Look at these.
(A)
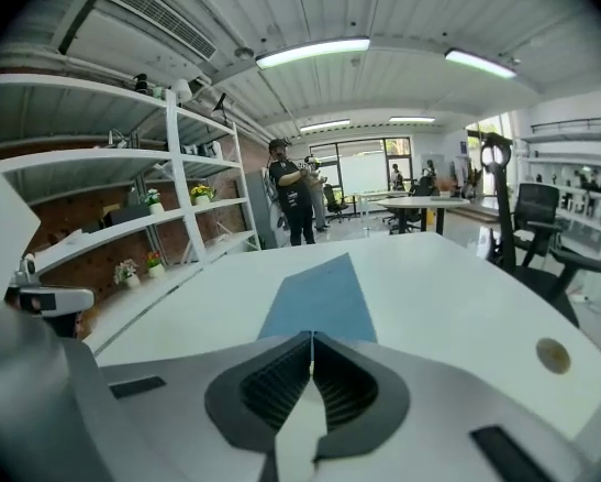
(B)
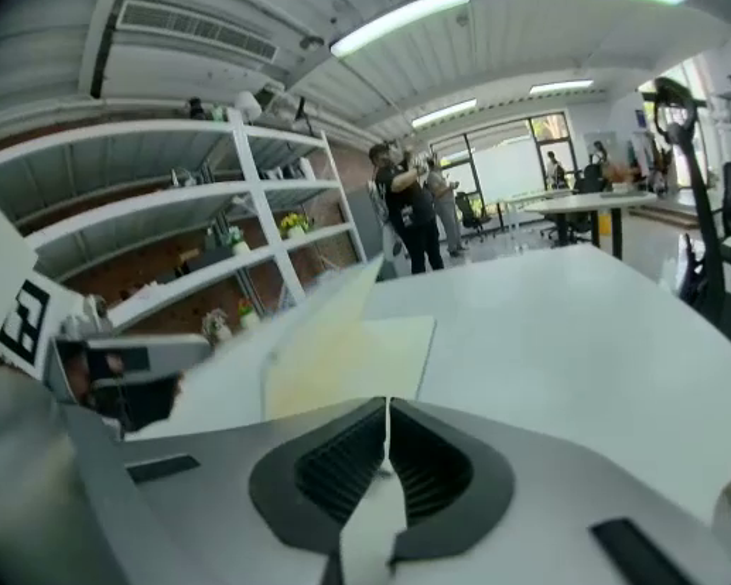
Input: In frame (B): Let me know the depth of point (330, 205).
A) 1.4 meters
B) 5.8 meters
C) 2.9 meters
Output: C)
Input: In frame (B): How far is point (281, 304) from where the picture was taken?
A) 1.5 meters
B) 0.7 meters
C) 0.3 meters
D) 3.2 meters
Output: A)
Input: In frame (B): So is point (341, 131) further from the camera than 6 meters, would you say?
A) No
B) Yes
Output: A)
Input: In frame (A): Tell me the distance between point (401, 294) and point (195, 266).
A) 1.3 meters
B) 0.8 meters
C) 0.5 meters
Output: A)
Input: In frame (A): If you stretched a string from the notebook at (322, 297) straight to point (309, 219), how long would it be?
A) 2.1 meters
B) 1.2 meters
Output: A)
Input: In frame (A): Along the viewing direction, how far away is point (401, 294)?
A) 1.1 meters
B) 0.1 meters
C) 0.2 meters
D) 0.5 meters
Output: C)
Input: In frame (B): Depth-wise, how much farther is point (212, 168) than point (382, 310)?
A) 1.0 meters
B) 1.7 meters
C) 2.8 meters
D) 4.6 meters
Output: A)
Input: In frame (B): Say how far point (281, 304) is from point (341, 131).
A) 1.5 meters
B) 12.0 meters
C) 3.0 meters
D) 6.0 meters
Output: C)
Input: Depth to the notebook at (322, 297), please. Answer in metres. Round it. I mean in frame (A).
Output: 0.2 meters
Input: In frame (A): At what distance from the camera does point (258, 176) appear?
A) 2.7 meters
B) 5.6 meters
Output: A)
